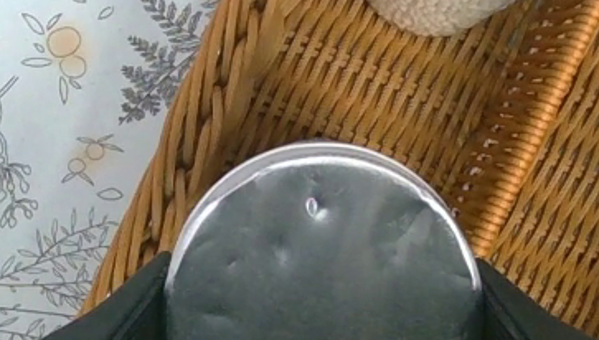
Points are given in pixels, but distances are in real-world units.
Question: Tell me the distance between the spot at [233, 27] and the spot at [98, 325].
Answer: ~13.3 cm

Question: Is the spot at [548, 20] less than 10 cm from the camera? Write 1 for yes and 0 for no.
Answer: 0

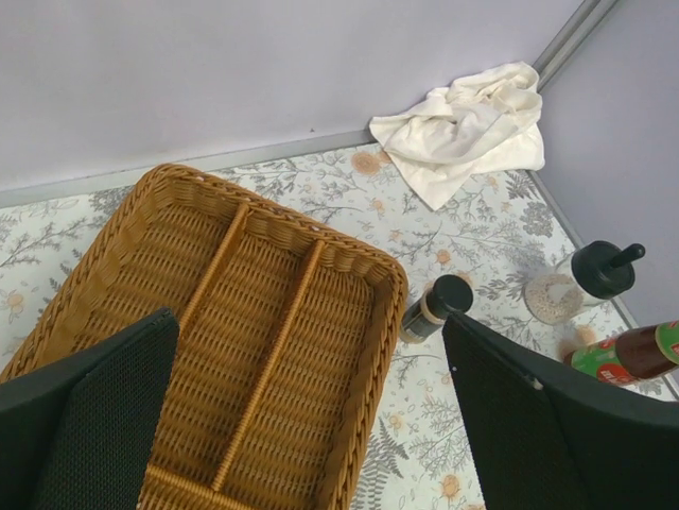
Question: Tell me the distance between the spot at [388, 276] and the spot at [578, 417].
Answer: ~41.3 cm

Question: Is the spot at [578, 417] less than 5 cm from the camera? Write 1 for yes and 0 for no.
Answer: 0

